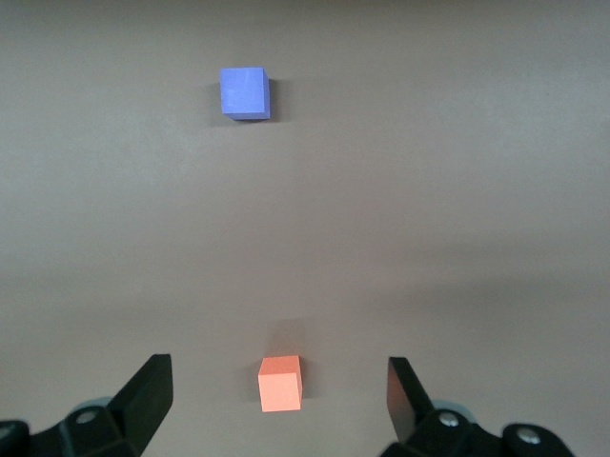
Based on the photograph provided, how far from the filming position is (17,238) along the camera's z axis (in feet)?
1.99

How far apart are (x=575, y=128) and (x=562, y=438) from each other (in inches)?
20.70

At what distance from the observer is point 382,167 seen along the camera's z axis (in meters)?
0.57

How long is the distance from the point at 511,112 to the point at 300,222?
363mm

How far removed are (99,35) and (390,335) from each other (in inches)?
25.89

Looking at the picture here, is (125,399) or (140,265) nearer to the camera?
(125,399)

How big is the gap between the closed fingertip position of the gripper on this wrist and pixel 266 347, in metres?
0.48

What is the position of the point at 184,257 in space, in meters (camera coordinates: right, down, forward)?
(-0.201, 0.045, 0.604)

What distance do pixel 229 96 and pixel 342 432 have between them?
23.00 inches

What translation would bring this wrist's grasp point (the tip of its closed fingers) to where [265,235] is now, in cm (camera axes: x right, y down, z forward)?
(-5.7, -5.1, 43.1)

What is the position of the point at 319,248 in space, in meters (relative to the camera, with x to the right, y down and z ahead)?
(0.020, 0.031, 0.596)

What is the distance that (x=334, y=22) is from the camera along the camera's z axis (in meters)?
0.54

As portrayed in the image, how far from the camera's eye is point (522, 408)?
2.065ft

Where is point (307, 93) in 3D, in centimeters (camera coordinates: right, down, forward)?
(0.0, -20.7, 56.0)

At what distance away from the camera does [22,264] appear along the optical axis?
24.09 inches

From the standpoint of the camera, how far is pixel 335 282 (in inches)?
23.77

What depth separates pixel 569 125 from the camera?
0.56 meters

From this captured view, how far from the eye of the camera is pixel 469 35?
542 millimetres

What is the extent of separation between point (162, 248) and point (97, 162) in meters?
0.17

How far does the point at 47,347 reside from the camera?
63.3 centimetres

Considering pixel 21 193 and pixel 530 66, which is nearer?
pixel 530 66

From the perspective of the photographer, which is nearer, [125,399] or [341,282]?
[125,399]

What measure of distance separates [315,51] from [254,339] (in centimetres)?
46.9

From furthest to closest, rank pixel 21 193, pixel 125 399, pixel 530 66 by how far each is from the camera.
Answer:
1. pixel 21 193
2. pixel 530 66
3. pixel 125 399

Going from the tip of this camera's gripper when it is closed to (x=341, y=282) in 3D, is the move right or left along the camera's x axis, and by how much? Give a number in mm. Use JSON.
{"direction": "right", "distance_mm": 67}

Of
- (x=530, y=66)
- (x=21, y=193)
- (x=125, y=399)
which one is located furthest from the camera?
(x=21, y=193)

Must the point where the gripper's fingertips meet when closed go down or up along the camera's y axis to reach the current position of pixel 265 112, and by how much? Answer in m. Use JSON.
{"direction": "up", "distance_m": 0.227}
